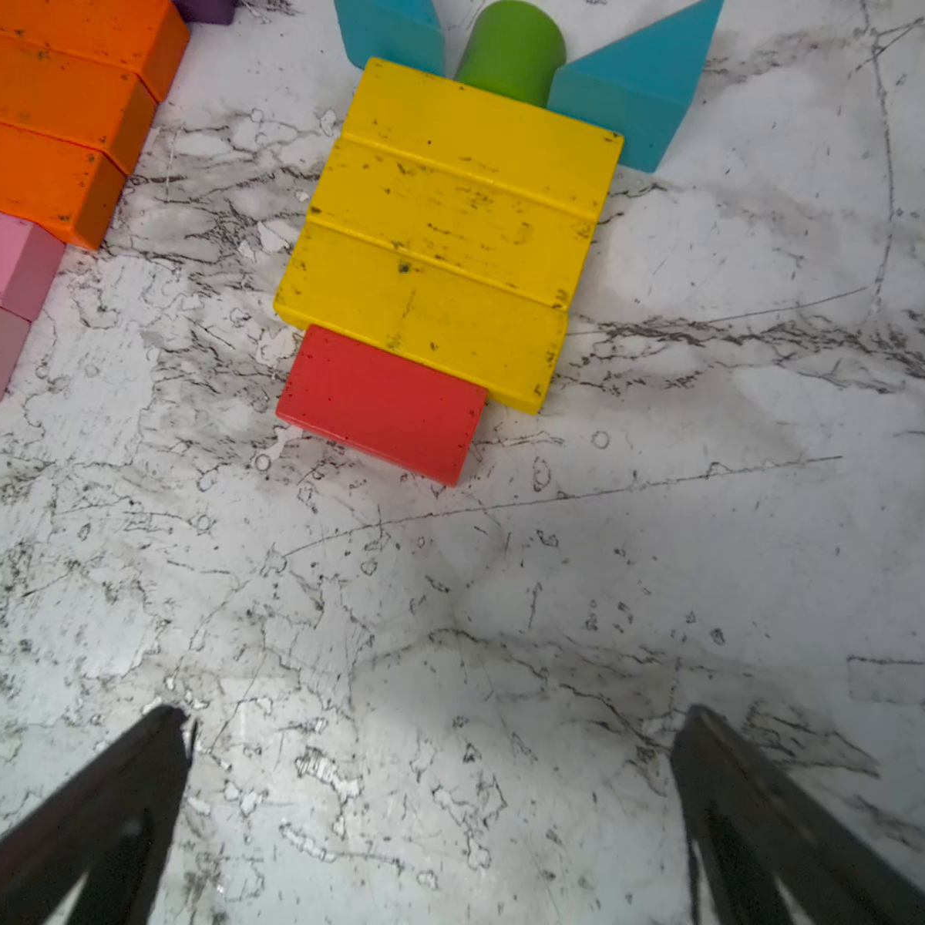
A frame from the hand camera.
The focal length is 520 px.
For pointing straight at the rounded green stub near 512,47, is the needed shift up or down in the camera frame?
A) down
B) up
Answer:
B
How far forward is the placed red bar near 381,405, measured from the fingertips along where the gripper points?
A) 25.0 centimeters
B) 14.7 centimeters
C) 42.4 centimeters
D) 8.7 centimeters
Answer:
D
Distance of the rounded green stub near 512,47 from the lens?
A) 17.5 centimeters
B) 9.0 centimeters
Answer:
A
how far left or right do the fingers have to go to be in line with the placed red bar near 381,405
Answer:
Left: 1.8 centimeters.
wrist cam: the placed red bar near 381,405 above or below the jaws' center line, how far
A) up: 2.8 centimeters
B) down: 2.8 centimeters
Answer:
A
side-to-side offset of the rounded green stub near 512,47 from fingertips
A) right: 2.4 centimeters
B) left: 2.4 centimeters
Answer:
A
